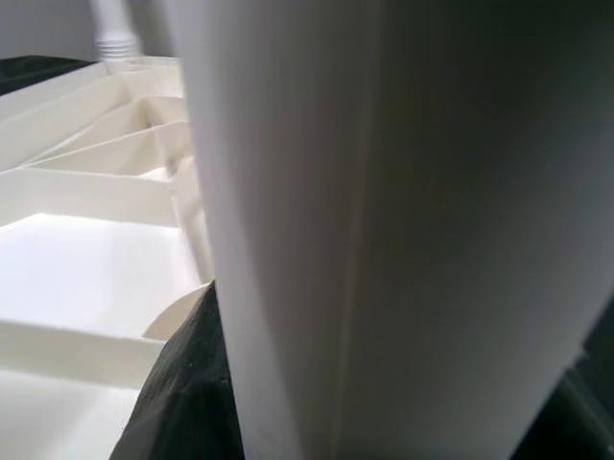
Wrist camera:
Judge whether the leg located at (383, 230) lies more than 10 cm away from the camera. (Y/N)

N

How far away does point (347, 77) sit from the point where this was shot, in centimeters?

The depth is 4.2 cm.

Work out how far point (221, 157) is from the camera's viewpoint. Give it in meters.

Around 0.052 m.

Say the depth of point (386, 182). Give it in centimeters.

I'd estimate 4.6 cm.

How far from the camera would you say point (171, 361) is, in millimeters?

Close to 62 mm.

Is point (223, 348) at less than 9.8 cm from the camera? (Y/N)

Y

